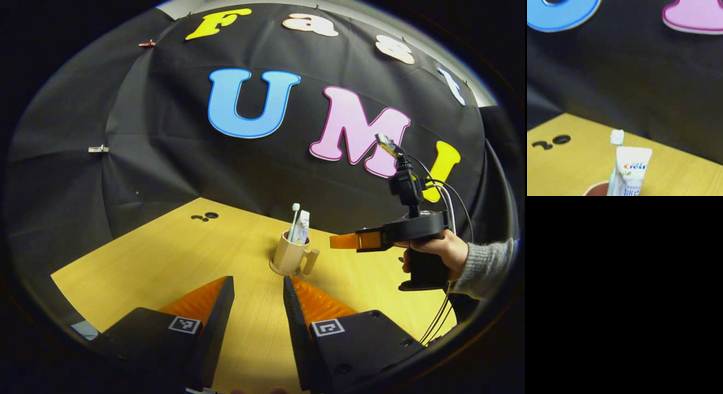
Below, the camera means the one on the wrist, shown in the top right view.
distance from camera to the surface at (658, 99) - 19 inches.
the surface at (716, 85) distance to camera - 15 inches.
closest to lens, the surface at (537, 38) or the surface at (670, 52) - The surface at (670, 52).
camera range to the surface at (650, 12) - 15 inches.
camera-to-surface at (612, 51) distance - 19 inches.
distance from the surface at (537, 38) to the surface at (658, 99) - 15 inches.
